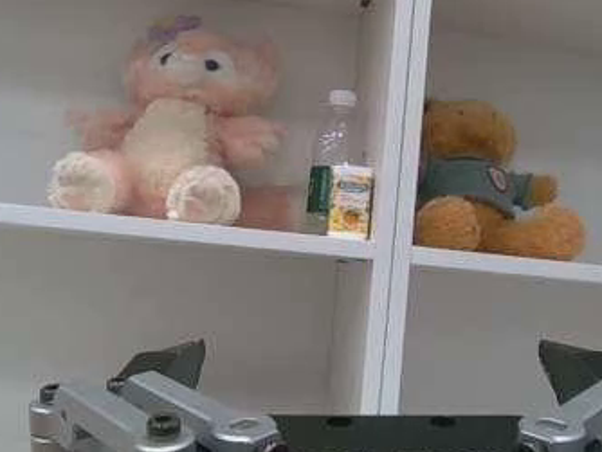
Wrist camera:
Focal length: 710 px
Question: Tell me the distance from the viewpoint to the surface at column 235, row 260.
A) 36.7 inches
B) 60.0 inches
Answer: A

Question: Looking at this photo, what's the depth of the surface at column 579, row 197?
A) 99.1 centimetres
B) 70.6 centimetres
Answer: A

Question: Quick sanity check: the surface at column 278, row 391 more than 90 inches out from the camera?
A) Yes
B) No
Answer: B

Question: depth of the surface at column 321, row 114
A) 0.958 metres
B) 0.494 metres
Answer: A

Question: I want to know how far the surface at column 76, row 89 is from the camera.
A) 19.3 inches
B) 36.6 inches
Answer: B

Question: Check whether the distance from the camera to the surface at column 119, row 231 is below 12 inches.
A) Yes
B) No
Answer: B

